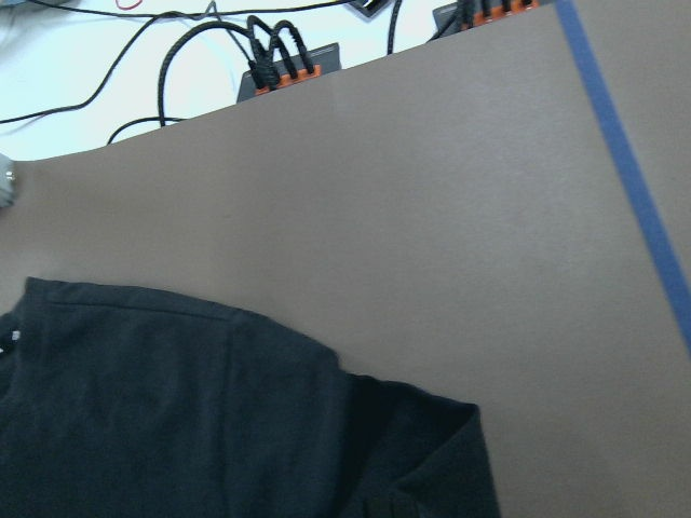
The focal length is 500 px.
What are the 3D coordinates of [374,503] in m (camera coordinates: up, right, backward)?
(-0.080, 0.009, -0.162)

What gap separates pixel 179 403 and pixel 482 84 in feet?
0.794

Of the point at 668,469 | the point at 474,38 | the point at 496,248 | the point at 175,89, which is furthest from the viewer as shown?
the point at 175,89

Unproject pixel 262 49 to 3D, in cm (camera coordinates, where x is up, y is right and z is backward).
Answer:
(15.1, -6.1, -36.3)

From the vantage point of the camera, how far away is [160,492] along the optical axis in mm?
248

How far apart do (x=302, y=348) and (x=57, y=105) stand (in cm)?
45.4

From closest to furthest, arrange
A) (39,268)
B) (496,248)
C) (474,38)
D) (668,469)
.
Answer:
(668,469) → (496,248) → (474,38) → (39,268)

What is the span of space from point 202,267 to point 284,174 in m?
0.074

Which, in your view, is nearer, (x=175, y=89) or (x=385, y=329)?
(x=385, y=329)

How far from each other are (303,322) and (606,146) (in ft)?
0.588

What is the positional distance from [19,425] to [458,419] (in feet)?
0.808

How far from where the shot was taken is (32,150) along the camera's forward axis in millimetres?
522

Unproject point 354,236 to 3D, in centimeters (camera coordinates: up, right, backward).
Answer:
(1.1, 0.4, -27.4)

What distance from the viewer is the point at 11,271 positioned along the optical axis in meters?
0.331

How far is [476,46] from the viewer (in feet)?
0.963

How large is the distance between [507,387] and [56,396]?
0.248 metres

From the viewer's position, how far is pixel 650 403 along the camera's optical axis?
0.210 metres

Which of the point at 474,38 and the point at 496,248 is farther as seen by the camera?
the point at 474,38

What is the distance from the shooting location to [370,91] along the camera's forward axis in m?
0.304

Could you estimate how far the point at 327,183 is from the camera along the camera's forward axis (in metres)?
0.290

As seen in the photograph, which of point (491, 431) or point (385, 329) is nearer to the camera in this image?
point (491, 431)

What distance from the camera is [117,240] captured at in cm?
31.6

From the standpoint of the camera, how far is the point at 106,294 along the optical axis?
0.977 feet
